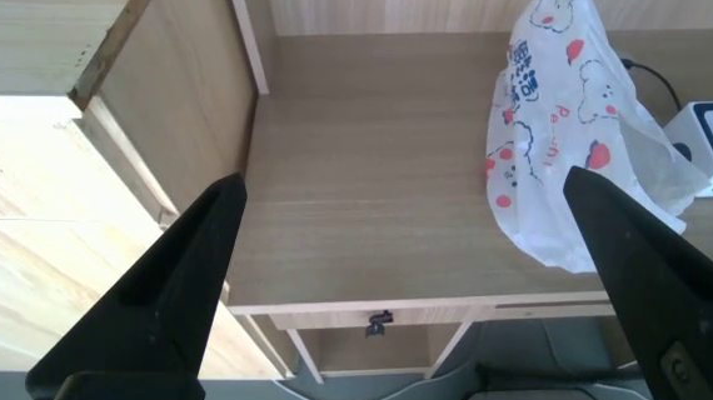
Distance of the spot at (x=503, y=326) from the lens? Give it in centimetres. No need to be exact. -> 115 centimetres
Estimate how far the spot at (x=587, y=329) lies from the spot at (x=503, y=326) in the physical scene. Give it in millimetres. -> 231 millimetres
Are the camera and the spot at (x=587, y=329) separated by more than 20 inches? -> yes
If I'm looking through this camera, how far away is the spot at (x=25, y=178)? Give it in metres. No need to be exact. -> 0.33 metres
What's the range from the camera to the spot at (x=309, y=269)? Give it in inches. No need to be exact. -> 19 inches
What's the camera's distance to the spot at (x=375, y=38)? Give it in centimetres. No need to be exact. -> 71 centimetres
